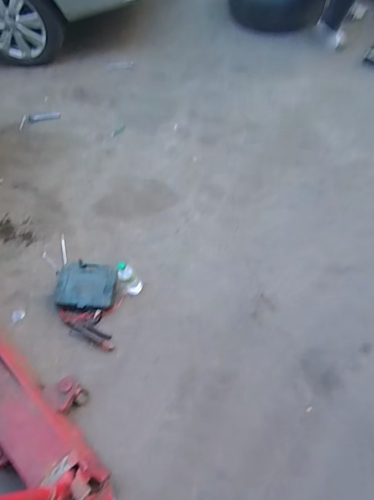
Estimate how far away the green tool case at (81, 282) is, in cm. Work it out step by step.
Edge pixels: (55, 285), (117, 285)
Actual size ≈ 26.4 cm
Size in the image = 117 − 55 = 62 px
Focal length ≈ 330 px
Distance = focal length × actual size / size in the image = 330 × 26.4 / 62 = 140.5 cm
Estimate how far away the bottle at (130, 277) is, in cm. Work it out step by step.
Edge pixels: (117, 264), (139, 294)
Actual size ≈ 15.0 cm
Size in the image = √((139 − 117)² + (294 − 264)²) = 37 px
Distance = focal length × actual size / size in the image = 330 × 15.0 / 37 = 133.8 cm
